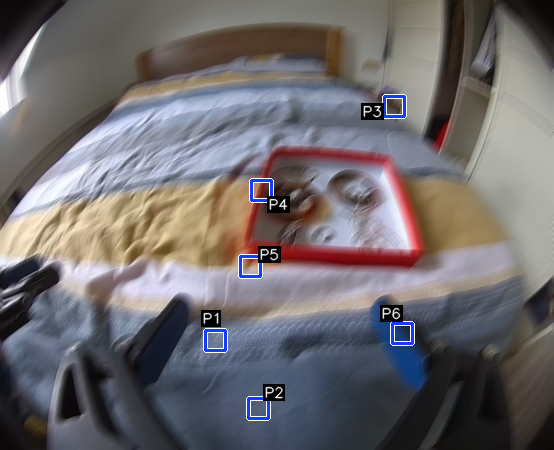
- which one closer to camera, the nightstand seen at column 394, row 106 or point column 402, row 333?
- point column 402, row 333
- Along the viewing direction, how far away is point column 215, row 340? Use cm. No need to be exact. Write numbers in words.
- eighteen centimetres
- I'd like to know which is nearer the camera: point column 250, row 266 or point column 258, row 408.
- point column 258, row 408
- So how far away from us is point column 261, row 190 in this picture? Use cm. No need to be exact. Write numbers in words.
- twenty-nine centimetres
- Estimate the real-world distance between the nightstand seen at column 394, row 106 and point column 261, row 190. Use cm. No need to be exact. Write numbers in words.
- one hundred seventy-eight centimetres
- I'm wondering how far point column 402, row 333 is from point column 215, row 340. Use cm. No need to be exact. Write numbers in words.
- seventeen centimetres
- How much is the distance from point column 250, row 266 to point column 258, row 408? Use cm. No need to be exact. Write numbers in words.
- sixteen centimetres
